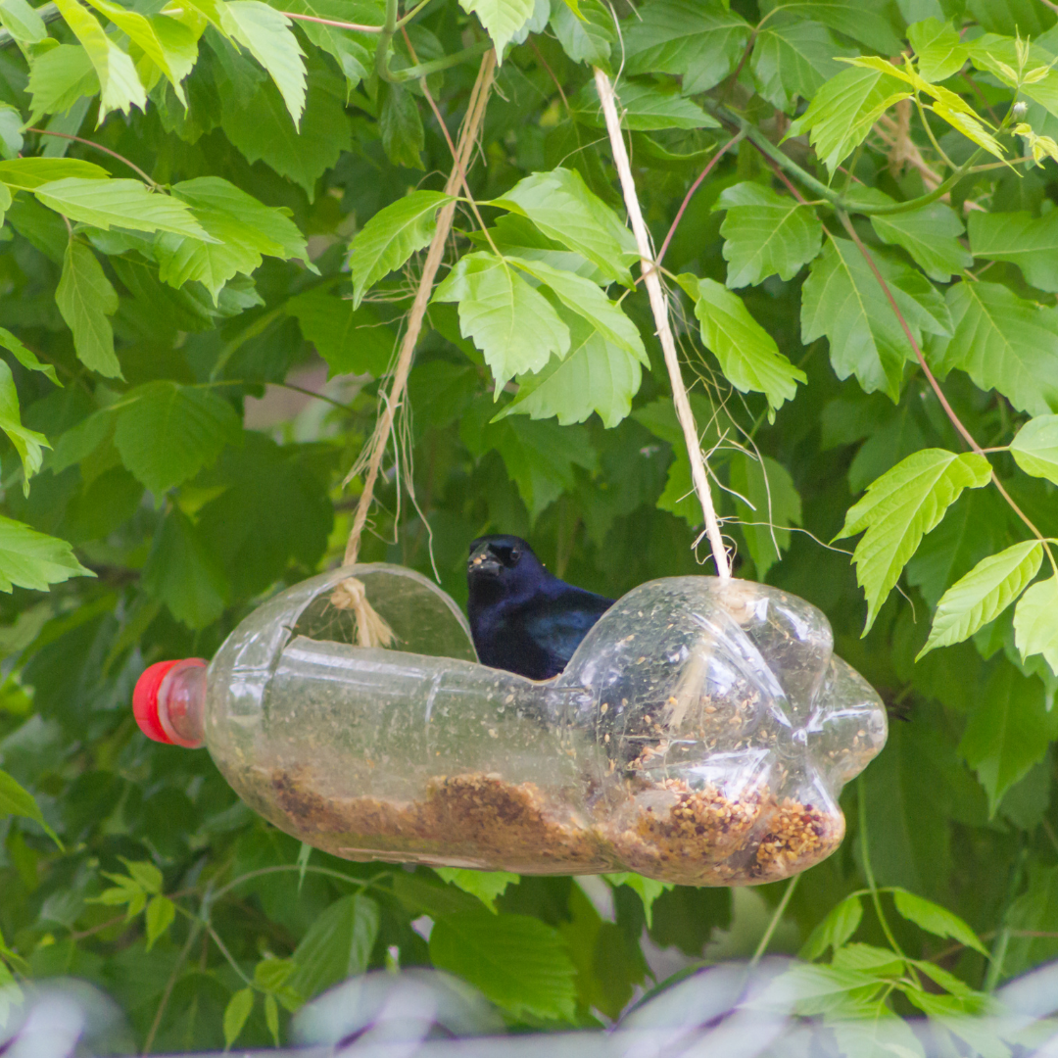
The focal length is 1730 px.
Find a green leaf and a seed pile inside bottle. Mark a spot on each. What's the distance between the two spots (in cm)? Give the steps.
Green leaf: pixel (906, 514), depth ≈ 65.2 cm
Seed pile inside bottle: pixel (570, 836), depth ≈ 66.5 cm
Offset in the image plane ≈ 17.7 cm
Depth offset = 66.5 - 65.2 = 1.3 cm
Straight-line distance = √(offset in the image plane² + depth offset²) = √(17.7² + 1.3²) = 17.7 cm
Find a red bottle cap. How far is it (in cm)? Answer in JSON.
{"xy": [150, 698], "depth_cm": 75.6}
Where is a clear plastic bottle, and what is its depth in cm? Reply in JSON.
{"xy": [526, 755], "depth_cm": 67.5}
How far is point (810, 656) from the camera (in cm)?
65.3
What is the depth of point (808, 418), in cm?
101.1
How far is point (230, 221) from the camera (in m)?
0.697
